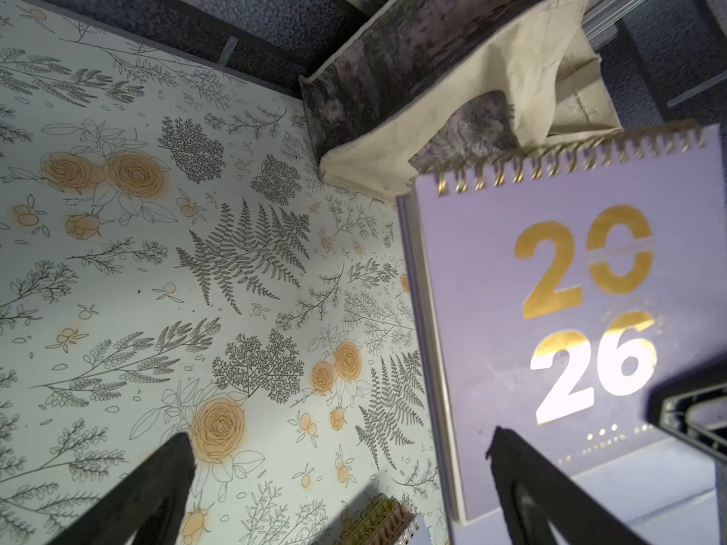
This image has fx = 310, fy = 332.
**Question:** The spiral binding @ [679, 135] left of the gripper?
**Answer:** No.

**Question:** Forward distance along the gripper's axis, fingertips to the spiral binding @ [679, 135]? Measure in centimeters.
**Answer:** Approx. 8.6 cm.

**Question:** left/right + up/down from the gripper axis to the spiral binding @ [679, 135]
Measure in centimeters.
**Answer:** Right 15.2 cm and up 7.7 cm.

